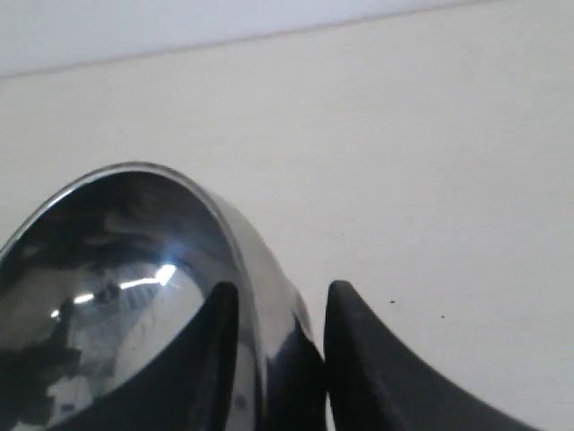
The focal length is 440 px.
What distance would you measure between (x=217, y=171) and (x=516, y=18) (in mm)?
164

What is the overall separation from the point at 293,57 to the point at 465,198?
11.2 cm

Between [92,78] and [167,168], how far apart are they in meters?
0.08

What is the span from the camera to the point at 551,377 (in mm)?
171

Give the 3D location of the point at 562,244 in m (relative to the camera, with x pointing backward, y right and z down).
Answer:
(-0.184, 0.114, 0.020)

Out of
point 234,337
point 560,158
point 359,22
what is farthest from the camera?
point 359,22

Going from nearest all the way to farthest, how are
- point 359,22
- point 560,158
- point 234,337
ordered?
point 234,337 → point 560,158 → point 359,22

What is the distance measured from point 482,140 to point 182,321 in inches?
5.96

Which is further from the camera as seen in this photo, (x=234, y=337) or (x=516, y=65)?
(x=516, y=65)

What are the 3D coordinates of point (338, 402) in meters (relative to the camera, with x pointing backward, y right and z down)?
(-0.100, 0.012, 0.046)

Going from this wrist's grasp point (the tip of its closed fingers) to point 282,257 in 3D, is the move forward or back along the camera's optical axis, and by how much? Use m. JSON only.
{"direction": "forward", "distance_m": 0.082}

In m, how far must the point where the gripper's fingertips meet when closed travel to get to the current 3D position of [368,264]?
0.08

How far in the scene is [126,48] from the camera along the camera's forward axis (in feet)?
0.81

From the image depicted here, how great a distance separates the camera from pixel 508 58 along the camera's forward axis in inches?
8.35

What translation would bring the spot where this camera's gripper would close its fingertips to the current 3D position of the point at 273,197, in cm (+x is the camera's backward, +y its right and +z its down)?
(-9.2, -0.6, -3.1)

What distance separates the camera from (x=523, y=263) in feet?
0.60

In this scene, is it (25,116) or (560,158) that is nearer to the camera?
(560,158)

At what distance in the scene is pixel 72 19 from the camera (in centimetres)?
22.9

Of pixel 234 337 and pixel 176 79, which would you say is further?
pixel 176 79

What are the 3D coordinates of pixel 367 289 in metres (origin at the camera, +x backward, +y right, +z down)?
(-0.192, 0.035, 0.040)

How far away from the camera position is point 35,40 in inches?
9.50

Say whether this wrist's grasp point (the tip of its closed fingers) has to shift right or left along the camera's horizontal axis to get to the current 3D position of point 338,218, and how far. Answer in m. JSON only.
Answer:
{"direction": "right", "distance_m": 0.025}

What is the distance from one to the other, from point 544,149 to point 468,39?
0.07 meters

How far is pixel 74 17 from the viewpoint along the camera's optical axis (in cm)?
22.7

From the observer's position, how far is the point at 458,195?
0.20 meters

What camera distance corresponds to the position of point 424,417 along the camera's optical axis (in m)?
0.06

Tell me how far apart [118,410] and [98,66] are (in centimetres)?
23.3
